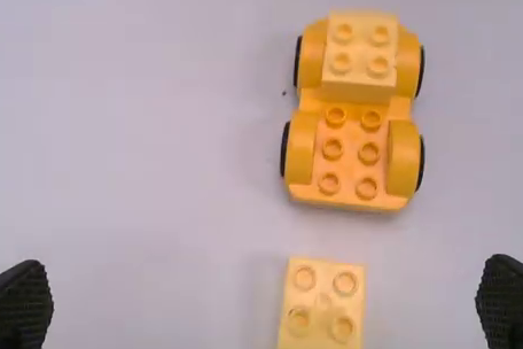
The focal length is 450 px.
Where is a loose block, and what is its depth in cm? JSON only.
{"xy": [321, 335], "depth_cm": 16.9}
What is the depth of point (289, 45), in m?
0.250
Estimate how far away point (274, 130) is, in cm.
22.9
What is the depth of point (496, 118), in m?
0.222
